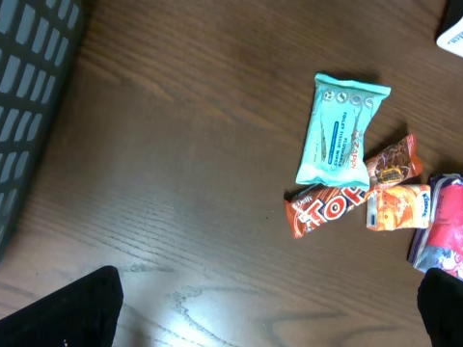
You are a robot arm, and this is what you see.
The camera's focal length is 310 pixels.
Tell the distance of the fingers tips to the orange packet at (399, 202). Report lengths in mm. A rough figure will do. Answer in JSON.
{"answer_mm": 318}
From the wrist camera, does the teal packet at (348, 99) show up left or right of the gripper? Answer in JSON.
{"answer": "right"}
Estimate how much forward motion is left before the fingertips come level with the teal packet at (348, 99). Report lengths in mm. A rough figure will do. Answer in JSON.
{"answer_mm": 277}
